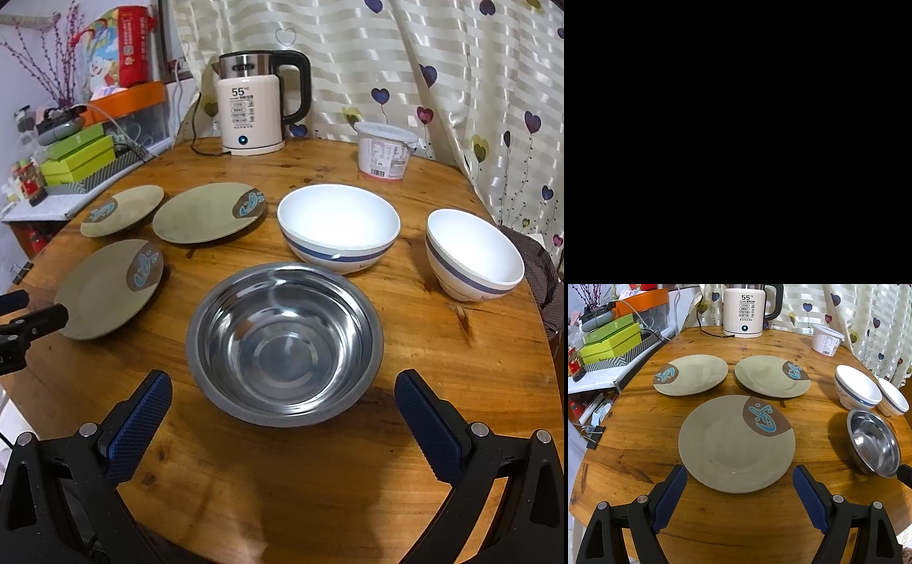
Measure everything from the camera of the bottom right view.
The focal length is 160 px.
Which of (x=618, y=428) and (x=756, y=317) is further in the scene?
(x=756, y=317)

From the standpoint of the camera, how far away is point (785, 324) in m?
0.572

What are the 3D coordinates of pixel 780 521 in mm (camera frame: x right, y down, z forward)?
(44, 106, 141)

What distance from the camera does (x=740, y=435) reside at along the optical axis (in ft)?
0.685

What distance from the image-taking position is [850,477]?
0.172 m

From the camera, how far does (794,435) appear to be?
216 millimetres

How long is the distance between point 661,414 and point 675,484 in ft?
0.583

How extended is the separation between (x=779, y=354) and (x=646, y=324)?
0.538 m

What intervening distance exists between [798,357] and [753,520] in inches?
16.38

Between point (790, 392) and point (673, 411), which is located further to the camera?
point (790, 392)

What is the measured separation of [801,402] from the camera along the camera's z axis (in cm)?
26.5

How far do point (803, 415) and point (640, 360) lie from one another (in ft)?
1.666

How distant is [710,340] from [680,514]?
1.592ft

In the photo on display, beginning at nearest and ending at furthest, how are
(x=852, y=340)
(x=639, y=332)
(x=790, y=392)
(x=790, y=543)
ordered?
(x=790, y=543), (x=790, y=392), (x=639, y=332), (x=852, y=340)

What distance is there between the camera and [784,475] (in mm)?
177

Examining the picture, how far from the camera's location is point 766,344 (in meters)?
0.443

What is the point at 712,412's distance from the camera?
226mm

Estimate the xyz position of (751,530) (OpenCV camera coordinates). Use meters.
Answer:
(0.013, 0.111, 0.135)

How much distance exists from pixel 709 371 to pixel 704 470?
8.06 inches

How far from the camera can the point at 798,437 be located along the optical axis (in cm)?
21.5

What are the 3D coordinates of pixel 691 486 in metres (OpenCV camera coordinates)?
(-0.056, 0.072, 0.164)

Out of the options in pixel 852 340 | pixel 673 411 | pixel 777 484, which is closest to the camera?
pixel 777 484
